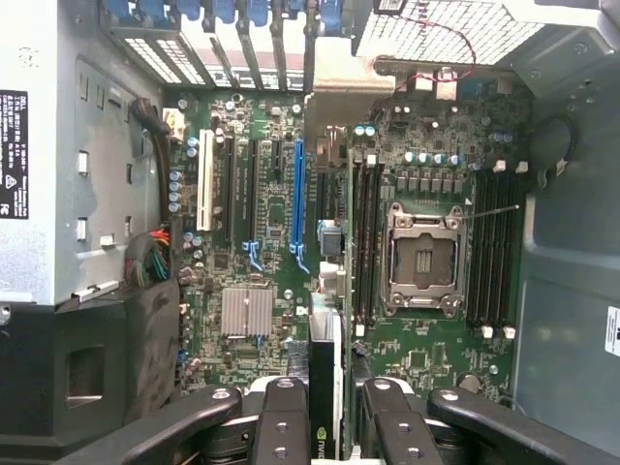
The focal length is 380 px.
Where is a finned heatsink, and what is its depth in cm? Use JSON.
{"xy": [246, 311], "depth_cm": 33.9}
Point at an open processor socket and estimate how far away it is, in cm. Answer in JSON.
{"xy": [422, 256], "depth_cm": 34.5}
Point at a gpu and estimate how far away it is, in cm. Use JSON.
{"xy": [325, 349], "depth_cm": 12.3}
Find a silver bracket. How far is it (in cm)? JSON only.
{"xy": [339, 87], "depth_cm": 11.0}
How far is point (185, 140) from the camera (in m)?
0.334
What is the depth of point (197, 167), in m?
0.335
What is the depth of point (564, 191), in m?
0.300
